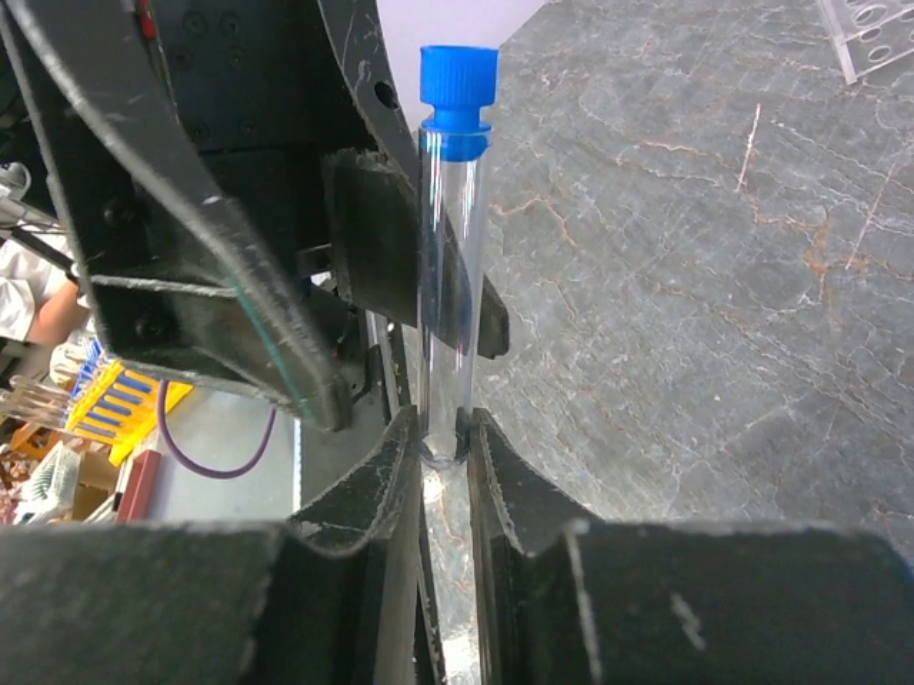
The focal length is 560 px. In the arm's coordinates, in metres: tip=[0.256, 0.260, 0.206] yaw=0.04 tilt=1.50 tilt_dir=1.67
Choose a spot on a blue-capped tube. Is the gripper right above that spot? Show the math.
Blue-capped tube: at (459, 77)
Going straight down, the gripper lands at: (447, 421)
Offset right in the image ≈ 0.058 m
Offset up in the image ≈ 0.014 m
Image right, in the arm's axes = (cos(yaw), sin(yaw)) = (cos(0.04), sin(0.04)) = (0.999, 0.040)
Image up, in the arm's axes = (-sin(yaw), cos(yaw)) = (-0.040, 0.999)
Move = offset right × image right + offset up × image up = 0.058 × (0.999, 0.040) + 0.014 × (-0.040, 0.999) = (0.057, 0.016) m
Goal = tip + move = (0.256, 0.260) + (0.057, 0.016) = (0.313, 0.276) m
Distance to move = √(0.057² + 0.016²) = 0.059 m
Lined up (within 0.02 m)? 0.059 ≥ 0.02, so no
